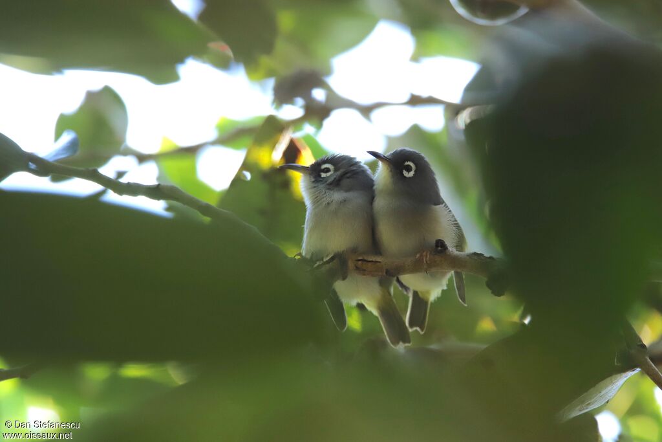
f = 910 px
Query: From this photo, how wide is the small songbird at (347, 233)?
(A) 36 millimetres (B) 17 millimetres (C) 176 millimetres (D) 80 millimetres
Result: A
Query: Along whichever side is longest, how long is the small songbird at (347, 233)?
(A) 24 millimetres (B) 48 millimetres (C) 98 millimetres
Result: C
